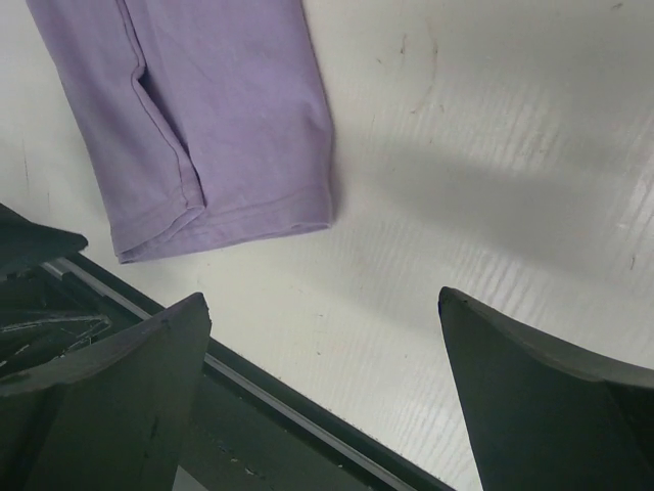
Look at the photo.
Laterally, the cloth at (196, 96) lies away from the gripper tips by 8.7 centimeters to the left.
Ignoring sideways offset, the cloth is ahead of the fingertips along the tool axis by 16.7 centimeters.
